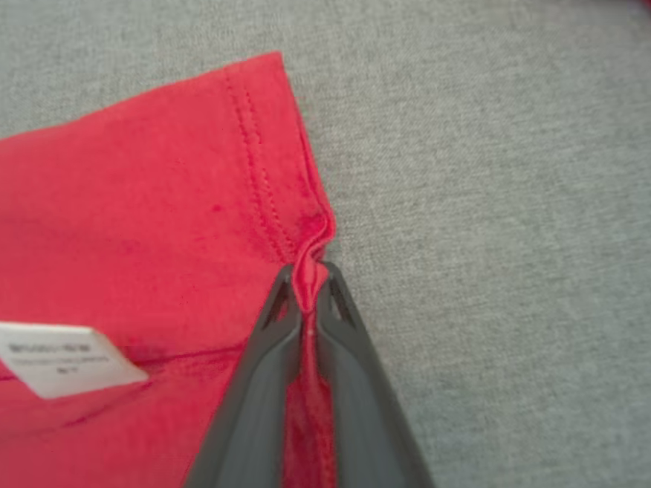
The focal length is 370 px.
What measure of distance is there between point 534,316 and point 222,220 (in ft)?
0.294

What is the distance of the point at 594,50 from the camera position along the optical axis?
0.122 meters

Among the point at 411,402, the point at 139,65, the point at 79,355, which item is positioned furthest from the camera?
the point at 139,65

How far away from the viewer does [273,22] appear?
13.1 cm

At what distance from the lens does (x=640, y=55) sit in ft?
0.397

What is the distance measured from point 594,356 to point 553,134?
6.4cm

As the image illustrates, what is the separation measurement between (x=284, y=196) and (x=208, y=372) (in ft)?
0.170

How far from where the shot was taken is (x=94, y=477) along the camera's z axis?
88mm

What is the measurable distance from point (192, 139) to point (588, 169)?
117mm

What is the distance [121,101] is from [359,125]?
7.7 centimetres

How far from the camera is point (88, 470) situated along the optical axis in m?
0.089

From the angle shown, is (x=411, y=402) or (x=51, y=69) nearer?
(x=411, y=402)

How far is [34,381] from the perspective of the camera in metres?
0.083

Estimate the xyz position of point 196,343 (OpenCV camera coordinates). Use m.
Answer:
(-0.035, 0.027, 0.096)

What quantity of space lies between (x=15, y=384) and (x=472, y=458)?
126 mm

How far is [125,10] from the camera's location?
0.137 meters

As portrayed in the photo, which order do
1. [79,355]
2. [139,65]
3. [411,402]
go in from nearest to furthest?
[79,355] → [411,402] → [139,65]

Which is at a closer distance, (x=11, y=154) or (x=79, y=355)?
(x=79, y=355)

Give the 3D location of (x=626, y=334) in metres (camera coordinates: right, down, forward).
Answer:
(0.080, 0.024, 0.102)

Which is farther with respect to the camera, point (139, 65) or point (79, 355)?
point (139, 65)

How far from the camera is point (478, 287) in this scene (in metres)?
0.105

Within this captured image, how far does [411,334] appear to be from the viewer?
103 millimetres

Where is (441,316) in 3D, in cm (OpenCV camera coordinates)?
(3.2, 2.0, 10.4)
